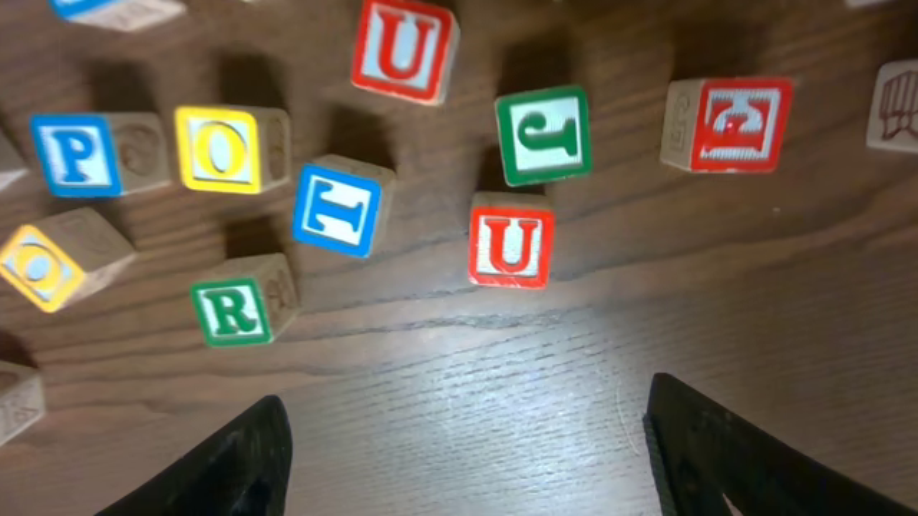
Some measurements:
After rotating the photo 90 degrees clockwise, is the light-wood cube at (244, 294) lower or higher than the red-framed cube at (409, 29)?

Higher

Which way would a fan aimed from the light-wood cube at (244, 294) at the red-framed cube at (409, 29) push the air, right or left as seen by the camera?

Right

Reading the picture as a north-up map, is the light-wood cube at (244, 294) further north than the green-lettered cube at (542, 119)?

No

